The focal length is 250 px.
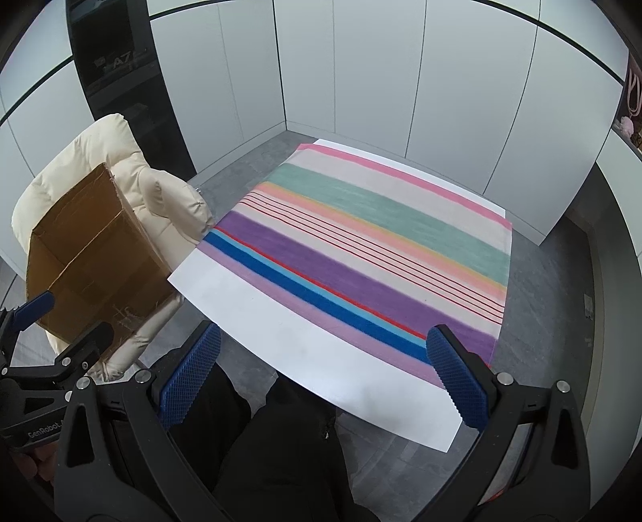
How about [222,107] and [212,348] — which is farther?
[222,107]

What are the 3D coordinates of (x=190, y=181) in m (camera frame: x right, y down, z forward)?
(-0.750, -0.411, 1.232)

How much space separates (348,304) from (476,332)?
8.55 inches

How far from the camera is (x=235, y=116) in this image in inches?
48.77

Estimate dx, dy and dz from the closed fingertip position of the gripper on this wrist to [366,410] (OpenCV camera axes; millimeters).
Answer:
(58, 170, 146)

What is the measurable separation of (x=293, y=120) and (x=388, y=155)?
0.724m

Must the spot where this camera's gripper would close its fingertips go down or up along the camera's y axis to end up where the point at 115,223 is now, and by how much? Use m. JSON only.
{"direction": "up", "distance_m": 0.080}

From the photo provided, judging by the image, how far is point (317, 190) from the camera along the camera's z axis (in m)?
0.523

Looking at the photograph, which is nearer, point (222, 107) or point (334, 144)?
point (334, 144)

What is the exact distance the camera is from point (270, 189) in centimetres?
52.9

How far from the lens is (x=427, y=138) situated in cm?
106.5

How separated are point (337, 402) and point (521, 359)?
2.877 feet

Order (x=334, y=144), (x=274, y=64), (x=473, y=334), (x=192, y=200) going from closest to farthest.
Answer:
(x=473, y=334)
(x=192, y=200)
(x=334, y=144)
(x=274, y=64)

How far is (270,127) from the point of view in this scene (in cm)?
151.0

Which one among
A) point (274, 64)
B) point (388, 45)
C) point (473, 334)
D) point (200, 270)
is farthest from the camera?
point (274, 64)

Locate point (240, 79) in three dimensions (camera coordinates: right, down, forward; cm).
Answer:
(-46.3, -99.1, 110.4)

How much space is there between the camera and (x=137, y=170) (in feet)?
1.746

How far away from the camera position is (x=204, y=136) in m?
1.147

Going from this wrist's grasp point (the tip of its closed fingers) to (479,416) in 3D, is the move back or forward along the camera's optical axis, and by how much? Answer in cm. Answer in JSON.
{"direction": "back", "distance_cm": 7.5}

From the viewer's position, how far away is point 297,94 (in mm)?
1341

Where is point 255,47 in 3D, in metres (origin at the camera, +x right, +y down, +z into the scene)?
(-0.385, -1.186, 1.021)

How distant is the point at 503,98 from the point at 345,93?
832mm

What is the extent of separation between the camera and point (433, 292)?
0.372 m

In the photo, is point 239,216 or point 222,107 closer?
point 239,216

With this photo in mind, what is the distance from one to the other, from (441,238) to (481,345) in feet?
0.708

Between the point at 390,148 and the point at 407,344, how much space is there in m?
1.196

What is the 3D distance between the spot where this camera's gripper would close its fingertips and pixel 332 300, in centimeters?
24.7
